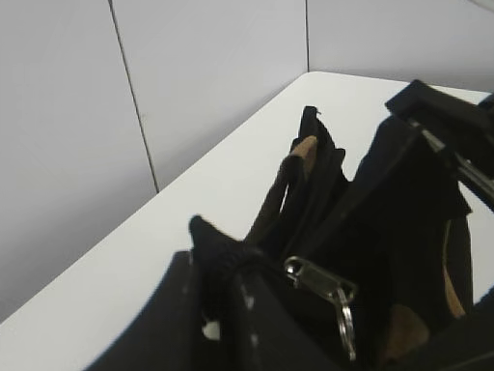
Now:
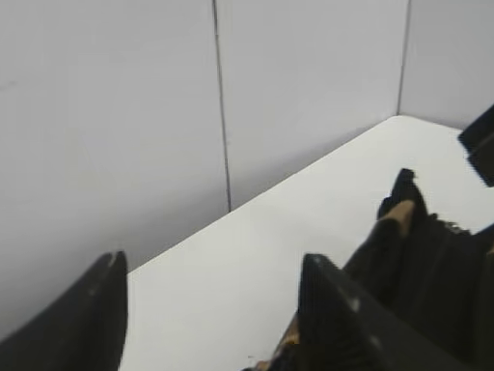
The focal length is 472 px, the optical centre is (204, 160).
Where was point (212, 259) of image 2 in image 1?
[145, 244]
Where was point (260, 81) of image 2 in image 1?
[164, 56]
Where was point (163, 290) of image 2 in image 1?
[98, 285]
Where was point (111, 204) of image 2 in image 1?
[28, 208]
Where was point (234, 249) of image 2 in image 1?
[166, 230]
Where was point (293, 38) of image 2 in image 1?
[190, 8]
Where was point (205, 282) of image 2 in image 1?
[140, 268]
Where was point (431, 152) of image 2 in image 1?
[341, 101]
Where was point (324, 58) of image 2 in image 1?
[226, 25]
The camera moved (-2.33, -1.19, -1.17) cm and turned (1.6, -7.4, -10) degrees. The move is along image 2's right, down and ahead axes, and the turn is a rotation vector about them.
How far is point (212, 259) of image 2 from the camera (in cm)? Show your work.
In image 1: (145, 244)
Lens distortion: small
Corrected for the turn = (145, 244) rotated by (-1.6, 7.4, 10) degrees = (191, 251)
Shift in x = 191 - 212 = -21 px
Pixels from centre = 191 - 204 = -13 px
Depth = (focal length * move right - pixels from centre * move ahead) / shift = (472 * (-2.33) - (-13) * (-1.17)) / (-21) = (-1099.76 - 15.21) / (-21) = -1114.97 / (-21) = 53.1 cm
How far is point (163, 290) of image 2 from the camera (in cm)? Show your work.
In image 1: (98, 285)
Lens distortion: small
Corrected for the turn = (98, 285) rotated by (-1.6, 7.4, 10) degrees = (139, 281)
Shift in x = 139 - 163 = -24 px
Pixels from centre = 139 - 204 = -65 px
Depth = (focal length * move right - pixels from centre * move ahead) / shift = (472 * (-2.33) - (-65) * (-1.17)) / (-24) = (-1099.76 - 76.05) / (-24) = -1175.81 / (-24) = 49.0 cm
